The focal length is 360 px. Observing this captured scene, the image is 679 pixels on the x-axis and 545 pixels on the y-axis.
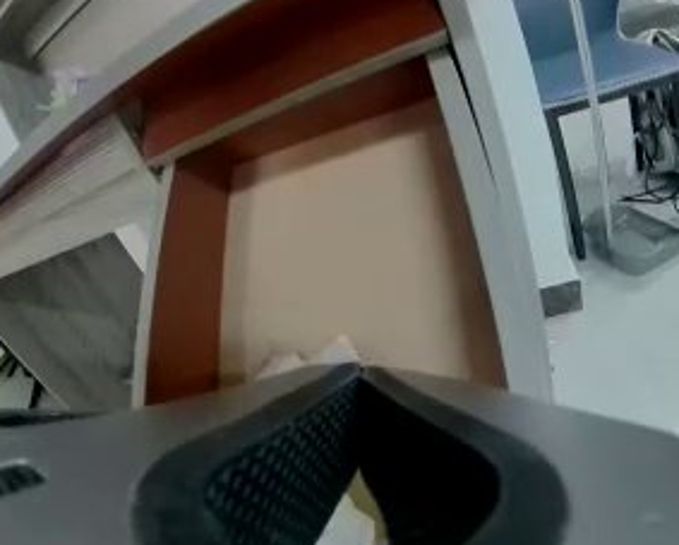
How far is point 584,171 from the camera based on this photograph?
1068 mm

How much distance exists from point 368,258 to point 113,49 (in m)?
0.734

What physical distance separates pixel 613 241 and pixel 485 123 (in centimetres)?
82.4

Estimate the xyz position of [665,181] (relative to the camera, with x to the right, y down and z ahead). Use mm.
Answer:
(954, -216, 808)

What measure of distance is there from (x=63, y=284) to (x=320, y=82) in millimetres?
810

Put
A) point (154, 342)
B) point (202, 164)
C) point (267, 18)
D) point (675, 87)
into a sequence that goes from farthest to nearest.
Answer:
point (675, 87), point (202, 164), point (154, 342), point (267, 18)

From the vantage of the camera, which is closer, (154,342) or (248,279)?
(154,342)

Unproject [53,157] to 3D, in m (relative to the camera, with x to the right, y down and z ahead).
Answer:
(-0.226, -0.079, 0.235)

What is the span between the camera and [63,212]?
0.906 feet

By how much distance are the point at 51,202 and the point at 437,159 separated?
324 mm

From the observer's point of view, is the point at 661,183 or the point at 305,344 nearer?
the point at 305,344

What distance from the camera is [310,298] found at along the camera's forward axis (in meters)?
0.218

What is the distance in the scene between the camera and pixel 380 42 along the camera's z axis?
0.489 ft

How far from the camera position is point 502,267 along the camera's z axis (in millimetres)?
122

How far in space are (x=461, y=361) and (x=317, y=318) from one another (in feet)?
0.274

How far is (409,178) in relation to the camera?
0.206 m

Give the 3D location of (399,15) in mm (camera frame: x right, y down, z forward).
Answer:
(28, -121, 143)

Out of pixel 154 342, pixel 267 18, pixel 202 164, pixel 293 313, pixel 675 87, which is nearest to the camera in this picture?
pixel 267 18

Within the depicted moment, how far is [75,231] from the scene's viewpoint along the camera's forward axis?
28.8 centimetres

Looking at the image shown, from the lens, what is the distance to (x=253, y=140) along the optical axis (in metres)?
0.244

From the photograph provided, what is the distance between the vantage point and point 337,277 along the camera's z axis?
214mm

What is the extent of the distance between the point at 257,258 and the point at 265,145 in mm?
84

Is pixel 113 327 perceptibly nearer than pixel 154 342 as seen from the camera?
No
